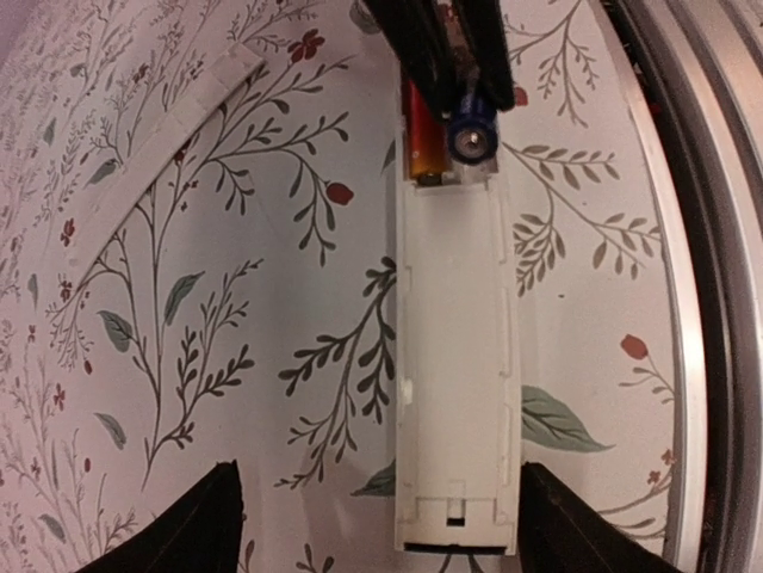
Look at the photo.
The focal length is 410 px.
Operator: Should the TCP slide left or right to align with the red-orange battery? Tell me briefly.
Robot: Pretty sure it's right.
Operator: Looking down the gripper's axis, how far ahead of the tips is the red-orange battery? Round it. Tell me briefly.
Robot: 4cm forward.
